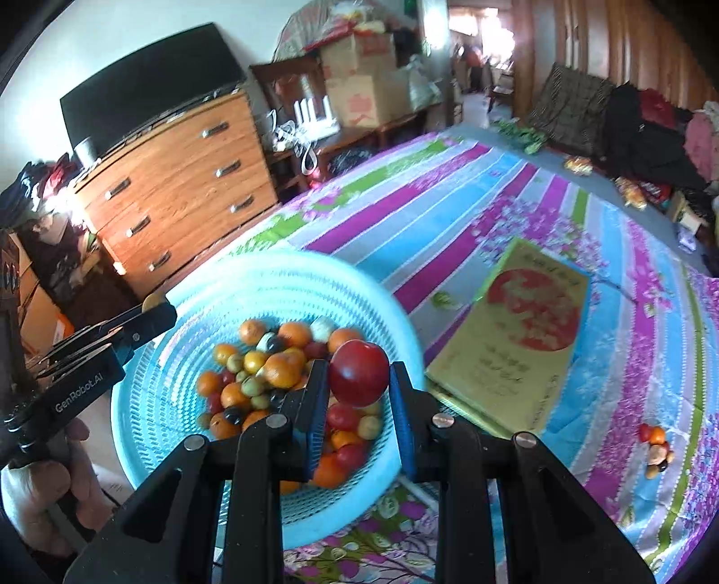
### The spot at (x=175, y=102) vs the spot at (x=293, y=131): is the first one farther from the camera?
No

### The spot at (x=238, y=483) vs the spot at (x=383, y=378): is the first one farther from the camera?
No

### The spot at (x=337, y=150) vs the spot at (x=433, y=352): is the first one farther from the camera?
Yes

